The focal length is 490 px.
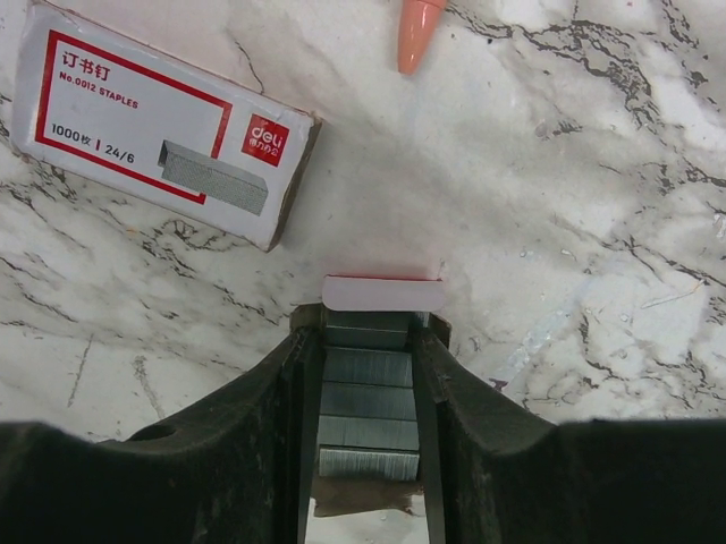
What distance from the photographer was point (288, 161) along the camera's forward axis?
0.122 metres

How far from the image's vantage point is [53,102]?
12.0 centimetres

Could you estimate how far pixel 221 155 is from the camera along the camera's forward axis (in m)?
0.124

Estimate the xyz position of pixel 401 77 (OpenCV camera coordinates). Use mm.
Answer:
(10, -52, 131)

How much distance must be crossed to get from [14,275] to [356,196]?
0.109 metres

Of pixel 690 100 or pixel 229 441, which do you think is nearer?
pixel 229 441

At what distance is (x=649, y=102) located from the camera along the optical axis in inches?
5.12

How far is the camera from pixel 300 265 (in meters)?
0.151

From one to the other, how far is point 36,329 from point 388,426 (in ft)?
0.386

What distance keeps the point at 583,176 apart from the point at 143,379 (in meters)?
0.154

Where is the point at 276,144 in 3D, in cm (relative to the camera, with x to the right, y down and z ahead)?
(-2.1, -3.1, 12.2)

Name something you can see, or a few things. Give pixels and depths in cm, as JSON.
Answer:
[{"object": "staples", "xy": [369, 397], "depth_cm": 15.2}]

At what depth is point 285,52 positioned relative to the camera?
0.129 meters

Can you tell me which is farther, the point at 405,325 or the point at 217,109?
the point at 405,325

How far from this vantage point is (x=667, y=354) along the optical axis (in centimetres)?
15.8

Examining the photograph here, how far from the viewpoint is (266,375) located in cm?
10.3

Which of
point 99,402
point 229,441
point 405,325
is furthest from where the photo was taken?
point 99,402

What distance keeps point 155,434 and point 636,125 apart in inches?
5.42
